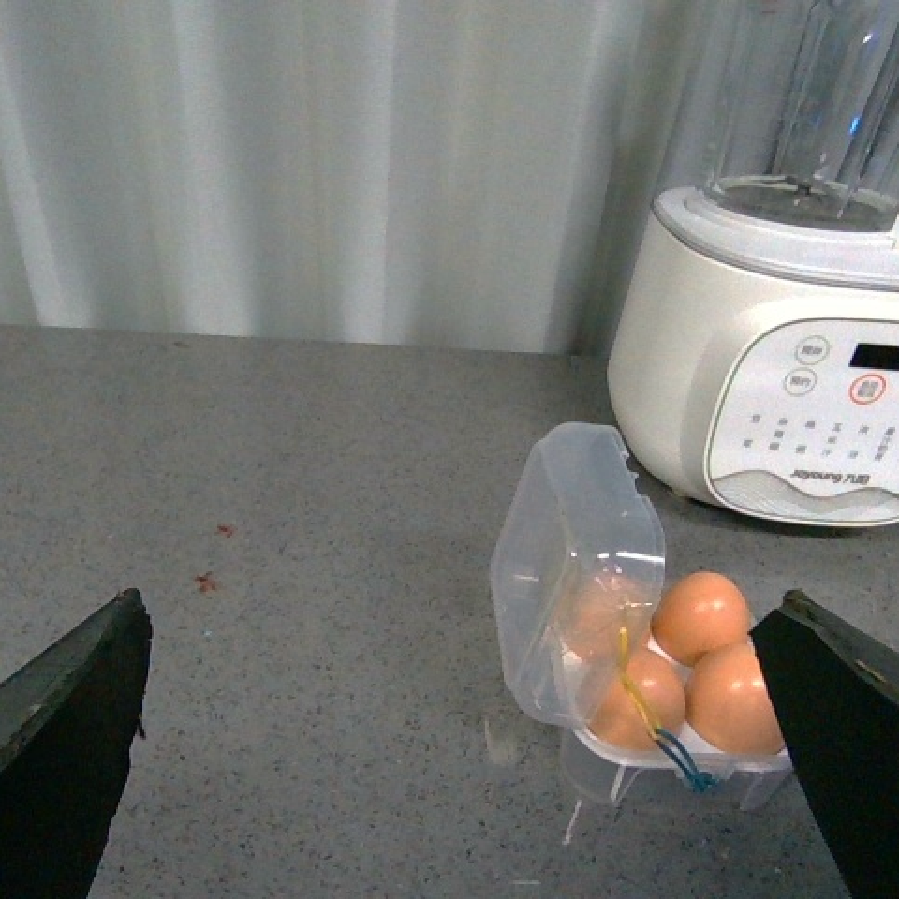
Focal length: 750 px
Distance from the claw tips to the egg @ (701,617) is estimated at 10.7 inches.
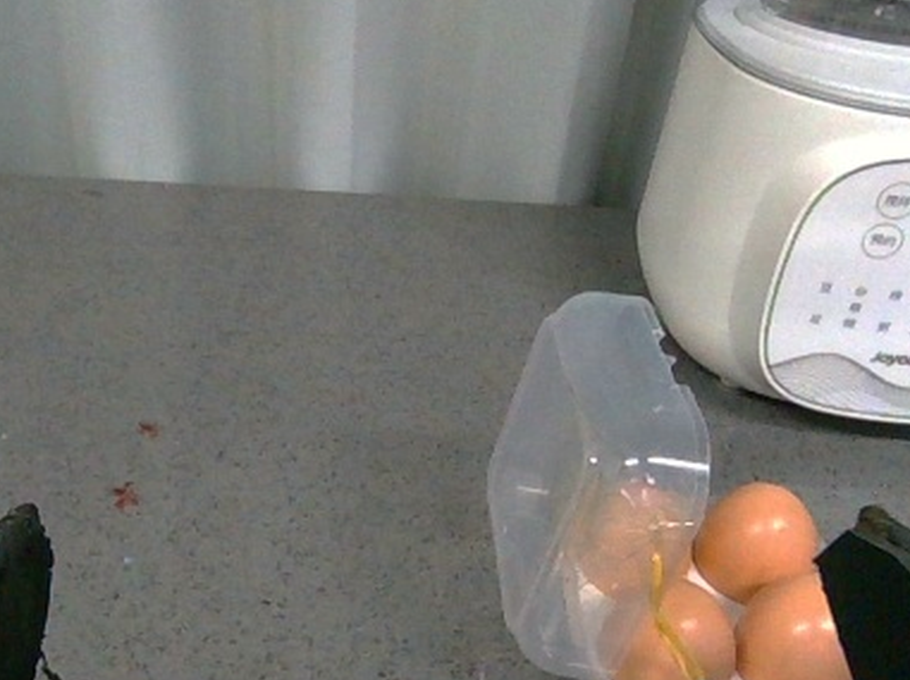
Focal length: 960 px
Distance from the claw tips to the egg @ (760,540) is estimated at 10.7 inches.
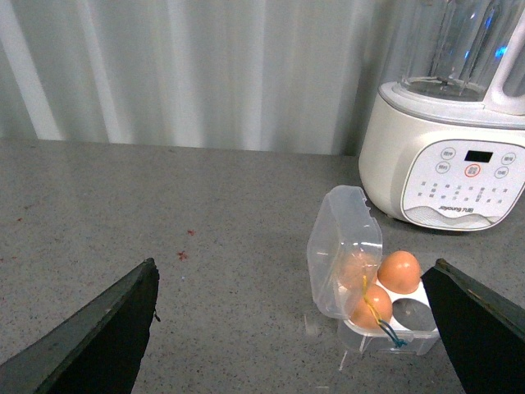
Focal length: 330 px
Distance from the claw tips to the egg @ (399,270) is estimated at 10.6 inches.
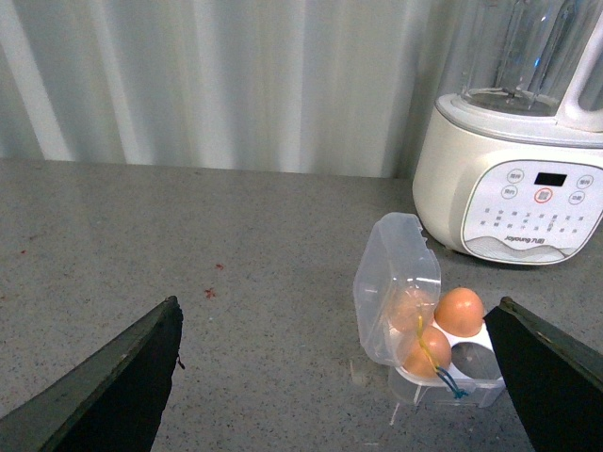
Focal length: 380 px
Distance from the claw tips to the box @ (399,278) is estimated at 6.5 inches.
